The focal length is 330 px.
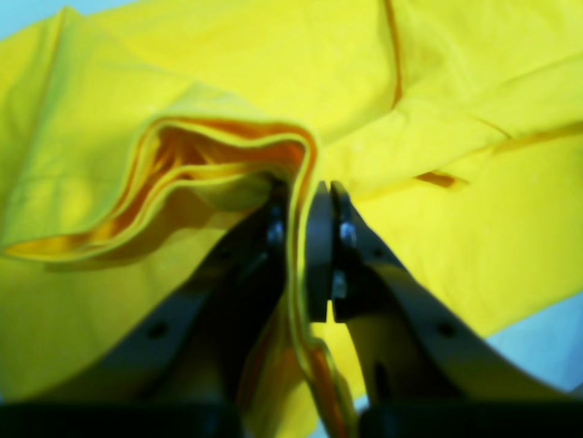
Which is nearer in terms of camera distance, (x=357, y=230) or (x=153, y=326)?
(x=153, y=326)

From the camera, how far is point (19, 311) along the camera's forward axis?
0.149 m

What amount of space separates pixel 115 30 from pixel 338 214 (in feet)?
0.491

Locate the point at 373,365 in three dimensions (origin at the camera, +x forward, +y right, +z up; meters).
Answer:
(0.083, 0.021, -0.038)

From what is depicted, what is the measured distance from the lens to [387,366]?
0.074m

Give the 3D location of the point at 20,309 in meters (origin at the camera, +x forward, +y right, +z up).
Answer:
(0.149, -0.119, -0.040)

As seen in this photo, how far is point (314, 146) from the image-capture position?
0.355ft

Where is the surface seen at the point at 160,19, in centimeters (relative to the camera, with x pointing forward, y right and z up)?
(16.7, -6.5, 9.9)

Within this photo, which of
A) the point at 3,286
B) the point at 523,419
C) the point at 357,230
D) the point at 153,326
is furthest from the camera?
the point at 3,286

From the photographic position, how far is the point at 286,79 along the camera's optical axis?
0.176 m

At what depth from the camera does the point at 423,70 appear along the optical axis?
17.4 cm

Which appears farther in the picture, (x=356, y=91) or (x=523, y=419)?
(x=356, y=91)

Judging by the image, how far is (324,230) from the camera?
0.097 meters

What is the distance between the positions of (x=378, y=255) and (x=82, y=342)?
5.24 inches

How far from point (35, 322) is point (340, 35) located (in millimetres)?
202

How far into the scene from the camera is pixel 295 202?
0.102 meters

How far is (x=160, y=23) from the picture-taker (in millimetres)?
167

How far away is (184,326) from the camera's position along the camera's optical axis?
0.212ft

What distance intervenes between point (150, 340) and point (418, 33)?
0.191 metres

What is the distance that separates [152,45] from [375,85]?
11.6cm

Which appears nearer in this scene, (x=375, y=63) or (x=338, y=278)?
(x=338, y=278)

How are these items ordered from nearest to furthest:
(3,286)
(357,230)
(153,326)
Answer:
(153,326)
(357,230)
(3,286)

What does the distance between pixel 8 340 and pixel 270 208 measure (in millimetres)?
144
